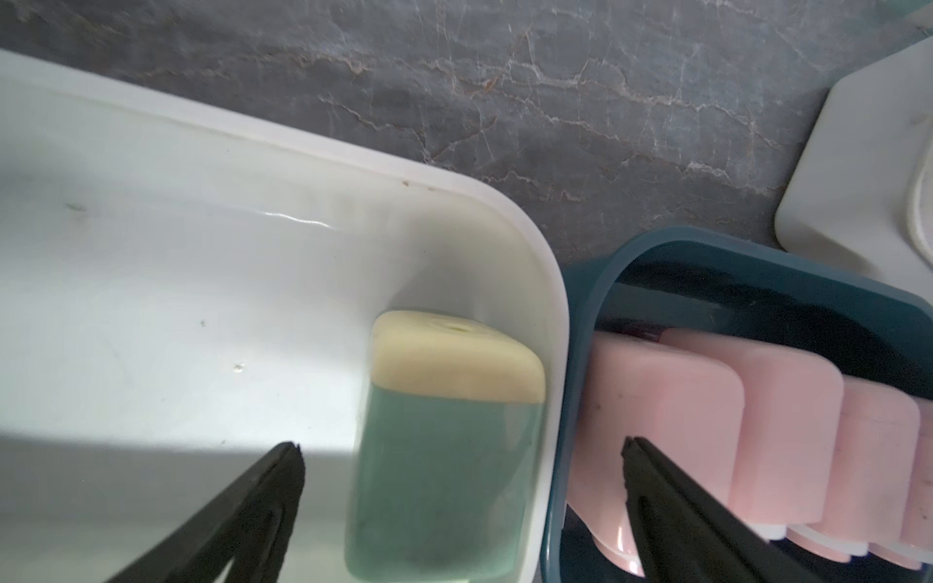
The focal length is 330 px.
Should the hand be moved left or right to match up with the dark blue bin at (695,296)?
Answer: Right.
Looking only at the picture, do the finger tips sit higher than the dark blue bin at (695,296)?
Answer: No.
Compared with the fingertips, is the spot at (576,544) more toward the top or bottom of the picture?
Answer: Bottom.
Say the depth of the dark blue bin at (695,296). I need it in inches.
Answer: Approx. 8.3 in.
